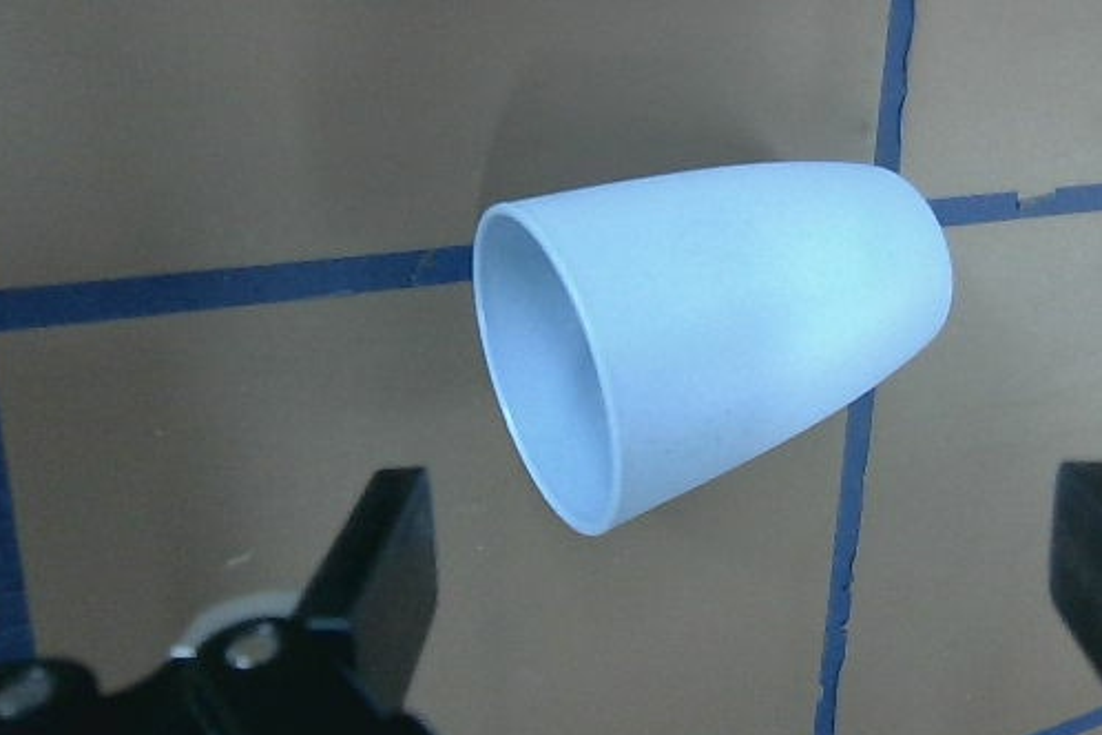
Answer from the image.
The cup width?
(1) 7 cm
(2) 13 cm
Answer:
(1)
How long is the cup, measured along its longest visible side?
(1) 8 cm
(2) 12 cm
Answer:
(2)
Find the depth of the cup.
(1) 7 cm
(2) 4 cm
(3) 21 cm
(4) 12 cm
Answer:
(3)
